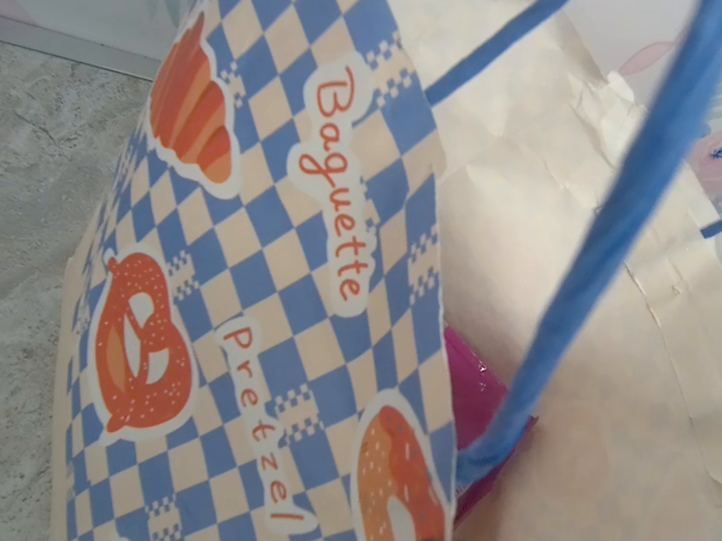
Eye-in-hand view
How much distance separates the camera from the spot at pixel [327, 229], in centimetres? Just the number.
12.7
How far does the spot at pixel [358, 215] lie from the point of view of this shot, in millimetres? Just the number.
119
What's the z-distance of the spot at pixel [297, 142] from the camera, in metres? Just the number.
0.132
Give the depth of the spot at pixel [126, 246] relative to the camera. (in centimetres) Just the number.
20.0
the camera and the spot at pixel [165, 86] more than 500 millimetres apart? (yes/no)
no
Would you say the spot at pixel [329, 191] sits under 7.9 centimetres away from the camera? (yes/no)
no
